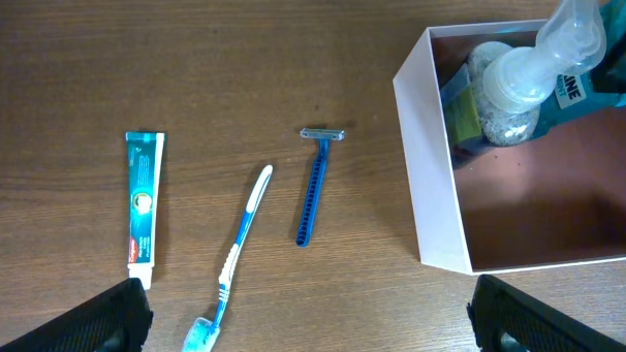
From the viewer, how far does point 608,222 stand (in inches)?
12.81

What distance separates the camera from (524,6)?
377mm

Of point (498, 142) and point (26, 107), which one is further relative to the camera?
point (26, 107)

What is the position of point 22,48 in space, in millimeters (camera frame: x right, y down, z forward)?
(-295, -130, 337)

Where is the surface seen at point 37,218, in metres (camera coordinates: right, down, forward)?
(-0.256, 0.040, 0.309)

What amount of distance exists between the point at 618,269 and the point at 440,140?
0.823ft

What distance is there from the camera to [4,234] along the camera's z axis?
305 millimetres

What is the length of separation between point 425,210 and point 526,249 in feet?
0.400

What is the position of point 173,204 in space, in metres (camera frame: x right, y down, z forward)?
(-0.133, 0.028, 0.318)

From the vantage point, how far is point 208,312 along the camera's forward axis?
0.994 feet

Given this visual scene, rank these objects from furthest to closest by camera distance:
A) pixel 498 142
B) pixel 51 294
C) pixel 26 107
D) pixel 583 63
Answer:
pixel 26 107, pixel 51 294, pixel 498 142, pixel 583 63

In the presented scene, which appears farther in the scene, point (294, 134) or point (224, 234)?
point (294, 134)

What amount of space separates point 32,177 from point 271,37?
0.884 feet

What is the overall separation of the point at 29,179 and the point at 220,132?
184 millimetres

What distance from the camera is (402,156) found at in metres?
0.338

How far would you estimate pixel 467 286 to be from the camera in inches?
12.58

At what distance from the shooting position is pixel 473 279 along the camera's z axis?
1.056ft

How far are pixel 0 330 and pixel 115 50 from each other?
279 mm

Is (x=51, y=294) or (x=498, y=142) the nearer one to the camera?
(x=498, y=142)

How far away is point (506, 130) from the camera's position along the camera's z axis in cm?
23.9

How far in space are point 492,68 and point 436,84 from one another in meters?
0.038

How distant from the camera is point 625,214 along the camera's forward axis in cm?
30.9

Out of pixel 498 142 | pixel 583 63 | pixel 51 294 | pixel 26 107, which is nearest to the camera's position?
pixel 583 63
